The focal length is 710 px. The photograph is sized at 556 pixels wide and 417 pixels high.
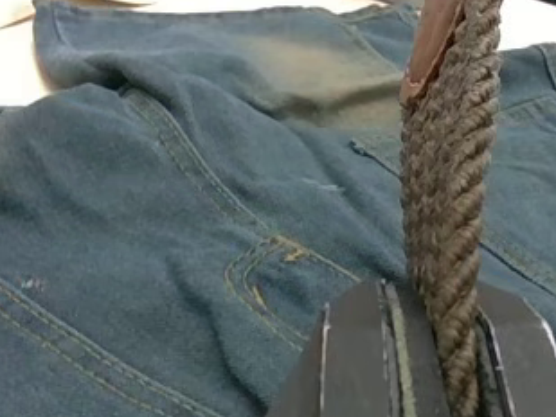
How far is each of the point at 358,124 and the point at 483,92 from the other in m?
0.32

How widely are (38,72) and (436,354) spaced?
15.87 inches

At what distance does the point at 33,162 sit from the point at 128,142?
3.9cm

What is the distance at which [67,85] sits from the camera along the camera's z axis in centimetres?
39.4

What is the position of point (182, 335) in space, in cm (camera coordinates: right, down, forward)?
(-3.0, 4.0, 23.1)

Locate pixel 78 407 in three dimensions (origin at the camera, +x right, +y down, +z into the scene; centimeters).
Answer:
(-5.5, 5.6, 20.5)

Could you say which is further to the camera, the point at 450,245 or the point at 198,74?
the point at 198,74

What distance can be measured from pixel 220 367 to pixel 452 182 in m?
0.15

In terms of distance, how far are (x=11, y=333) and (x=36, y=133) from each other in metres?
0.10

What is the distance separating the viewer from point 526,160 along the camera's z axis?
0.37 m

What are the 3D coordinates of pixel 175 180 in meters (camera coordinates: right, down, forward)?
(-0.042, -0.011, 0.305)

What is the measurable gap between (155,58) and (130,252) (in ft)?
0.44

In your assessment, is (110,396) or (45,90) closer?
(110,396)

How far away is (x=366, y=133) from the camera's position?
38.2cm

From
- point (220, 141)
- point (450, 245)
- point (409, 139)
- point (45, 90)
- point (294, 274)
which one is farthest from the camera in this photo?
point (45, 90)

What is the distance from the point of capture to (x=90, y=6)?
0.54 metres

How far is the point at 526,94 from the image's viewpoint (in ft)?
1.44

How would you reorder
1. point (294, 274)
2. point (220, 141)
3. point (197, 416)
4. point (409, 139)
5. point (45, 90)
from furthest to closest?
point (45, 90) → point (220, 141) → point (294, 274) → point (197, 416) → point (409, 139)

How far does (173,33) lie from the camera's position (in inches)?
19.35

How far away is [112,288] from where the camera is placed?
9.85 inches

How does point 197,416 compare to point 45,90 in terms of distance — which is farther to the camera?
point 45,90

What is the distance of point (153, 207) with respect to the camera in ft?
0.95

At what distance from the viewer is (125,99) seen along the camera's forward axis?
337mm
